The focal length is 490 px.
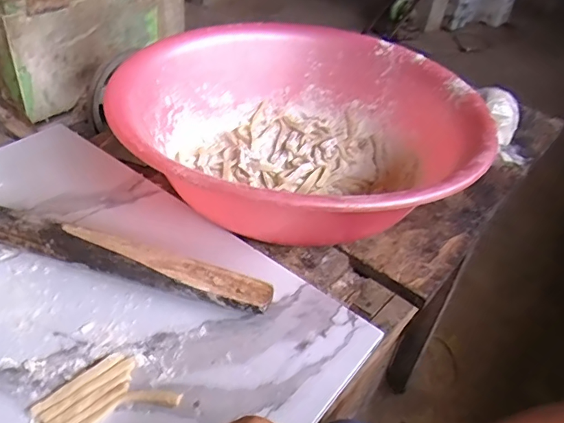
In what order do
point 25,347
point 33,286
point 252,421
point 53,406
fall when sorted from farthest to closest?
point 33,286 → point 25,347 → point 53,406 → point 252,421

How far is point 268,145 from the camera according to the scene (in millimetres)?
657

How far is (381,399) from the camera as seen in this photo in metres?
1.332

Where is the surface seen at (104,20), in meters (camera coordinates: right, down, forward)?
(-0.360, -0.389, 0.979)

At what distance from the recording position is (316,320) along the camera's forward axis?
1.432ft

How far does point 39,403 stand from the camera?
0.353 meters

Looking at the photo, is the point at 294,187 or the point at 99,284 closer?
the point at 99,284

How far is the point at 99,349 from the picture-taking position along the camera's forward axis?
39.4 cm

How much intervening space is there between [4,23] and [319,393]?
32.13 inches

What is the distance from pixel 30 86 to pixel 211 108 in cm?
44.0

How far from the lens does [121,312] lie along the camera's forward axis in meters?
0.423

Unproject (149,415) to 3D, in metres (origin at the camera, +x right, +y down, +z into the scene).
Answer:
(-0.098, 0.151, 0.357)

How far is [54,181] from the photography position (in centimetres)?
55.4

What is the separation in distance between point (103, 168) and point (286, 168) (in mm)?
222

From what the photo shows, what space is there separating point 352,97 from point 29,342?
20.54 inches

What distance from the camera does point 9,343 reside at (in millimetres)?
390

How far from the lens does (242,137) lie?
0.664 meters

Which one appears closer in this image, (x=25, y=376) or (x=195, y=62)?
(x=25, y=376)

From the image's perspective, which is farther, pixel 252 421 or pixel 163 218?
pixel 163 218

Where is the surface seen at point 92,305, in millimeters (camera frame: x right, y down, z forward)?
(-167, 83, 424)

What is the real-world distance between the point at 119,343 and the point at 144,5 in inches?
34.28

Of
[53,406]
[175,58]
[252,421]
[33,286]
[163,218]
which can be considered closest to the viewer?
[252,421]

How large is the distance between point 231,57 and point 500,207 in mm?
411
